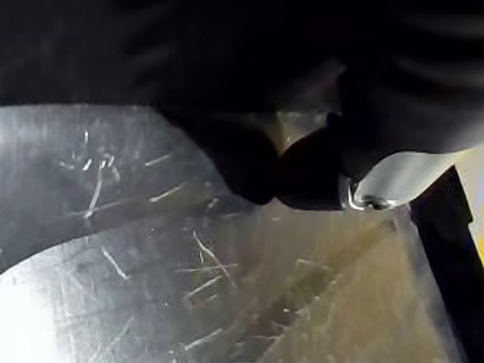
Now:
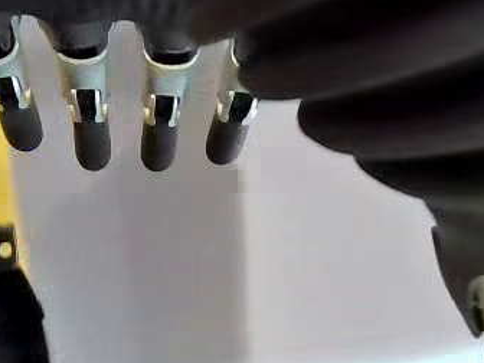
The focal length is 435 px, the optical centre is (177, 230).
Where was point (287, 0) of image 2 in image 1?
on the gripper
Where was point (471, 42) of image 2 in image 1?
on the gripper
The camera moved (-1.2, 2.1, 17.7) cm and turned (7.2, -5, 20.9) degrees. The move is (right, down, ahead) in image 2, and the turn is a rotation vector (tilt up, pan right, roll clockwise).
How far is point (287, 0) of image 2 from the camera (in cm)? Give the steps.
Same point in image 1: it moves with the camera, so can't triangulate
Depth ≈ 6.6 cm
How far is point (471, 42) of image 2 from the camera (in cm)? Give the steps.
Same point in image 1: it moves with the camera, so can't triangulate
Depth ≈ 5.9 cm
